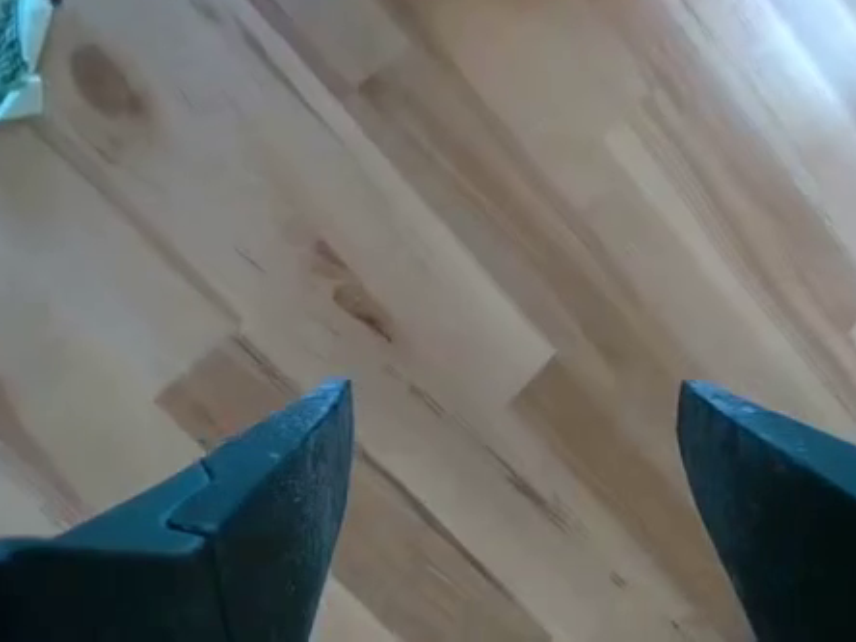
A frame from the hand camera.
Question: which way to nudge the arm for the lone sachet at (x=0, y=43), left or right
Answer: From what I can see, left.

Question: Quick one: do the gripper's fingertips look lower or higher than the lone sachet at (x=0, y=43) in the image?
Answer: In the image, the gripper's fingertips appear lower than the lone sachet at (x=0, y=43).

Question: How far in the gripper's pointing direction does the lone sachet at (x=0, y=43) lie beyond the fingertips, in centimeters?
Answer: 14.6 cm forward.

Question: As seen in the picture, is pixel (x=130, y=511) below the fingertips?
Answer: Yes.

